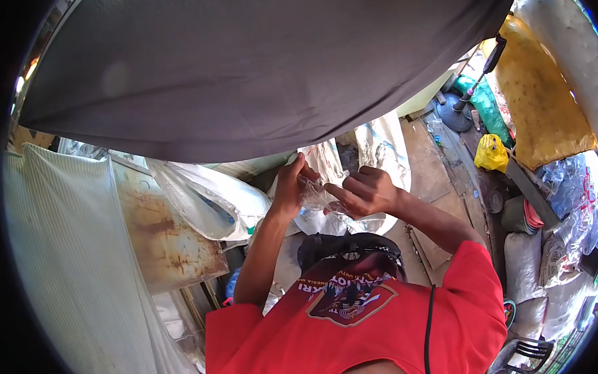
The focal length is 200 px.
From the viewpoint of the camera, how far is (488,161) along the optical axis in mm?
1129

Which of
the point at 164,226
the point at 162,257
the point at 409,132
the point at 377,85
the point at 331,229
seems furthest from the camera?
the point at 409,132

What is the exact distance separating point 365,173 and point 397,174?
912 mm

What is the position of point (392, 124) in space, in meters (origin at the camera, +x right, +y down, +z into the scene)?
(0.440, -0.293, 0.865)

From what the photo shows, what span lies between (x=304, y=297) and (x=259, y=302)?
4.64 inches

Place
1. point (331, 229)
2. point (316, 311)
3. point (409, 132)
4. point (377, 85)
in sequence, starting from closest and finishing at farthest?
point (316, 311) < point (377, 85) < point (331, 229) < point (409, 132)

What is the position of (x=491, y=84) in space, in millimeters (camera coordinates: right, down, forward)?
(1684, -883, 999)

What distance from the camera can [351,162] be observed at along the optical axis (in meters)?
1.304

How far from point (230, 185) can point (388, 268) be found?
87.6 centimetres

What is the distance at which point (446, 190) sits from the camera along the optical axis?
1268mm

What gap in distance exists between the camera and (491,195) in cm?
110.9

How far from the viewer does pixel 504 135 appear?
103.4cm

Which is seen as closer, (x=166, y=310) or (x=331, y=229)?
(x=166, y=310)

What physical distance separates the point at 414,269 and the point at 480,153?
1111 millimetres

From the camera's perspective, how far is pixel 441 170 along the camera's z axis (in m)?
1.306

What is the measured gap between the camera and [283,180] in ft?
1.171

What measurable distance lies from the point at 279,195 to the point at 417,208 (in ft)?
0.846

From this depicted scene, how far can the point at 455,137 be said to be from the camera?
4.386ft

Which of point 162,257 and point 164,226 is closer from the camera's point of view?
point 162,257

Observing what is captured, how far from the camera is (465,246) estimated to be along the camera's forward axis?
28.3 centimetres

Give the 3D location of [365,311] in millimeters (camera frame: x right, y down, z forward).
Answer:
(94, 188, 254)

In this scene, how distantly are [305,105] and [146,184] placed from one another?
93.9cm
